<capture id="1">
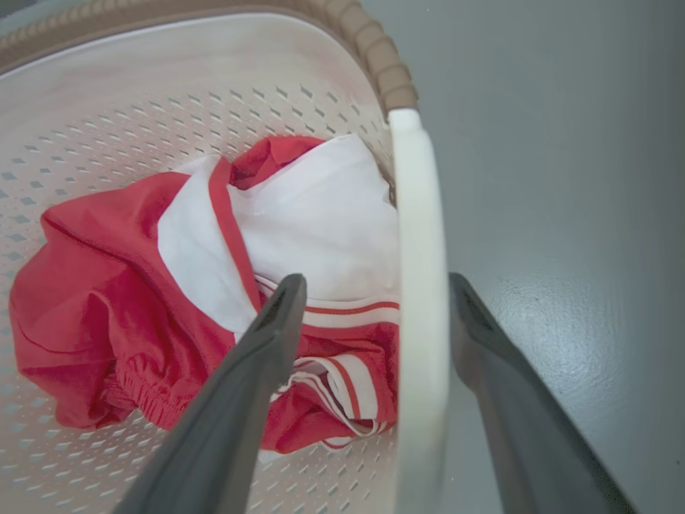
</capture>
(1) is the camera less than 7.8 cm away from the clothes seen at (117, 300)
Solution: No.
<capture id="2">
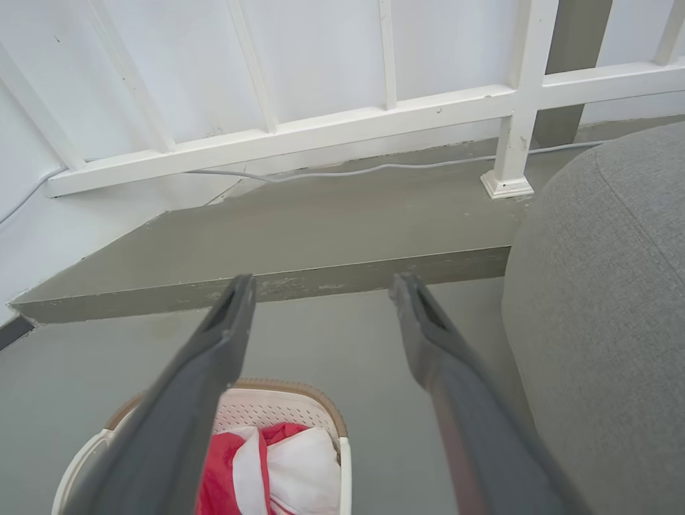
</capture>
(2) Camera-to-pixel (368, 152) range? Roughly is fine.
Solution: About 82 cm.
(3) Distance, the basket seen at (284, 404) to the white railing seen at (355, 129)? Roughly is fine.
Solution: About 42 cm.
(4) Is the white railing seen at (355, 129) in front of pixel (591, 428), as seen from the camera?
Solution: No.
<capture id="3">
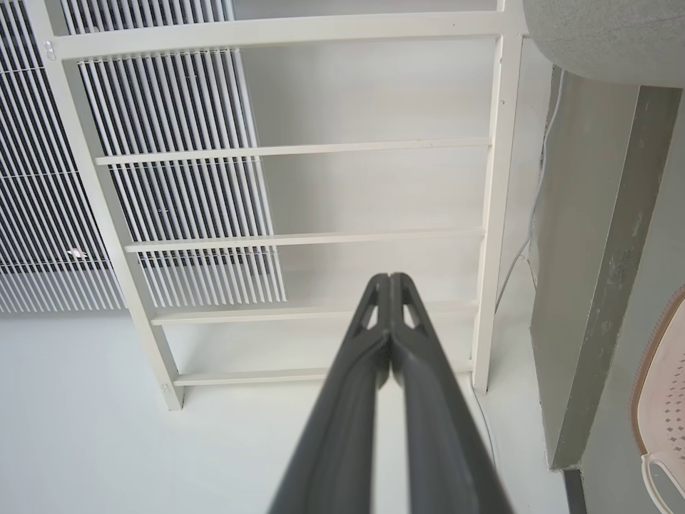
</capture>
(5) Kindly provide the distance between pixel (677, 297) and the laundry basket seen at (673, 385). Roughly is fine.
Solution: About 14 cm.
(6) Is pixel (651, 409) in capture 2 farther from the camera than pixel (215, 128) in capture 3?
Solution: No.
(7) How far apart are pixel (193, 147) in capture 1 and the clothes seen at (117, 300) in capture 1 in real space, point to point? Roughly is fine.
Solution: About 9 cm.
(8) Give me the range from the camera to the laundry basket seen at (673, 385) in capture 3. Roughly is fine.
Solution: About 41 cm.
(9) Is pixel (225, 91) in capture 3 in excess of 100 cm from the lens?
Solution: No.
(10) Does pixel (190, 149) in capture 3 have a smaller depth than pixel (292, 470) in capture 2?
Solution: No.
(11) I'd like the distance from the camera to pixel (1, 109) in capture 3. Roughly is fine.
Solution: About 90 cm.
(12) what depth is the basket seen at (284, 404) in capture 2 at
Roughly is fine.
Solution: About 40 cm.
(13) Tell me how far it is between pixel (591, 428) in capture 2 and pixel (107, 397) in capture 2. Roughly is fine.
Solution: About 65 cm.
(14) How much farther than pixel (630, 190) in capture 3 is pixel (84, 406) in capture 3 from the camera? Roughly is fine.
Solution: About 52 cm.
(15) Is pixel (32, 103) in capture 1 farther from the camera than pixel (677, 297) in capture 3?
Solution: No.
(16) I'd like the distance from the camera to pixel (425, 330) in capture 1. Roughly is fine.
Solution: About 7 cm.
